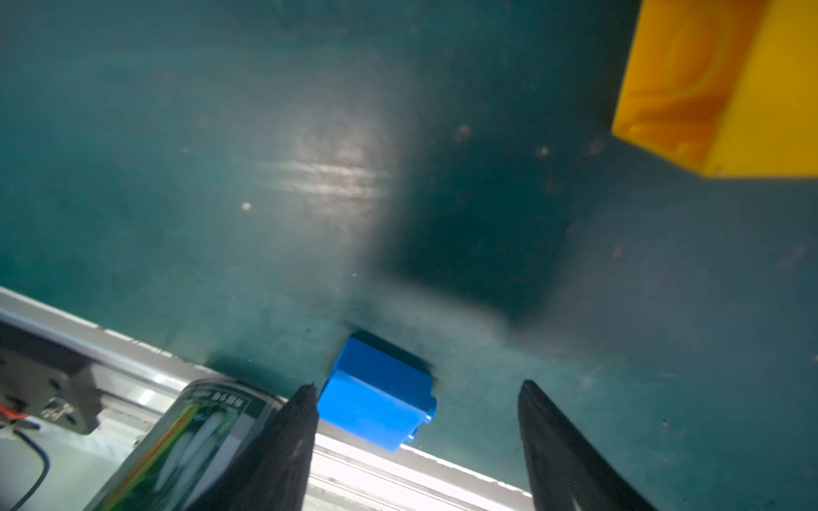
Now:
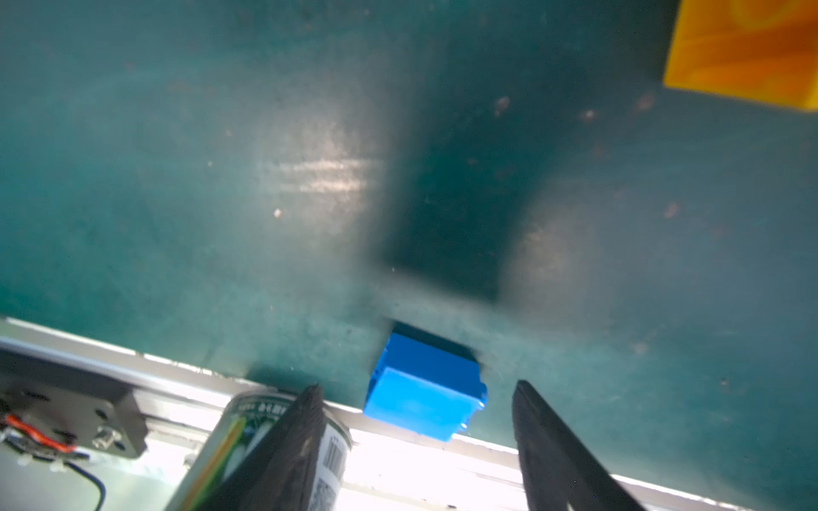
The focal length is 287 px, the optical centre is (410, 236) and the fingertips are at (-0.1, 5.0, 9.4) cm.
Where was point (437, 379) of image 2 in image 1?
[388, 388]
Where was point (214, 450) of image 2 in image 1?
[161, 433]
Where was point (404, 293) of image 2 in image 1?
[365, 299]
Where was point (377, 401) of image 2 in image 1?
[328, 402]
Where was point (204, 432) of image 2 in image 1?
[156, 415]
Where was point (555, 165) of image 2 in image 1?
[512, 195]
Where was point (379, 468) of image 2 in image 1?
[333, 472]
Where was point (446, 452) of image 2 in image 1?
[394, 464]
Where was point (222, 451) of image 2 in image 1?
[169, 435]
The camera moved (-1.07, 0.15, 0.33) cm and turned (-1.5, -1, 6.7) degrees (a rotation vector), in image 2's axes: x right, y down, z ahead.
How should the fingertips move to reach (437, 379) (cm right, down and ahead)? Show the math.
Same point in image 1: (388, 388)
Lens distortion: small
Without the rotation = (388, 388) rotated by (1.5, 1, -6.7) degrees = (410, 380)
Shift in x = 410 − 437 = -27 px
Pixels from centre = 410 − 410 = 0 px
Depth = (focal length × move right − pixels from centre × move ahead) / shift = (287 × (-1.07) − 0 × 0.33) / (-27) = (-307.09 − 0) / (-27) = -307.09 / (-27) = 11.4 cm
Right of the camera ≈ 1.1 cm
Down from the camera ≈ 5.3 cm
Offset = (right, down, depth) − fingertips = (1.1, 5.3, 11.4) − (-0.1, 5.0, 9.4) = (1.2, 0.3, 2.0) cm
If I closed now, would that point be between the fingertips? no
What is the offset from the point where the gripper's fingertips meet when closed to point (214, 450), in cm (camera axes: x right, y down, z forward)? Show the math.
Same point in image 1: (161, 433)
Lens distortion: small, but non-square pixels can throw off triangulation
Depth by eye ≈ 12.9 cm
Right of the camera ≈ -8.8 cm
Down from the camera ≈ 9.0 cm
Offset = (right, down, depth) − fingertips = (-8.8, 9.0, 12.9) − (-0.1, 5.0, 9.4) = (-8.7, 4.0, 3.5) cm
If I closed now, would that point be between the fingertips? no
